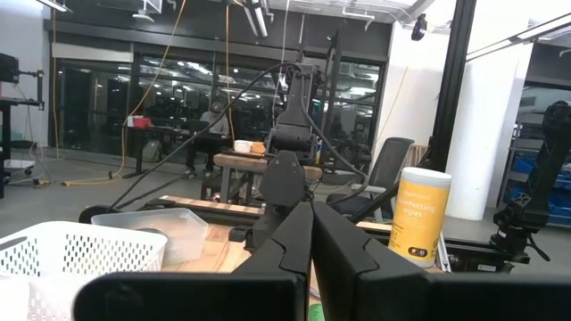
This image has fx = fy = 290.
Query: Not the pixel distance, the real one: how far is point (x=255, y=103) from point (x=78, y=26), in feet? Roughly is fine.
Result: 9
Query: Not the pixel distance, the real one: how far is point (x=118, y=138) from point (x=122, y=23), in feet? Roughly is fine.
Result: 5
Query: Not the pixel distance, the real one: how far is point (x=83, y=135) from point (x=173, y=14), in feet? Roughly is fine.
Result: 7
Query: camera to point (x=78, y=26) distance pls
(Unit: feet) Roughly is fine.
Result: 13
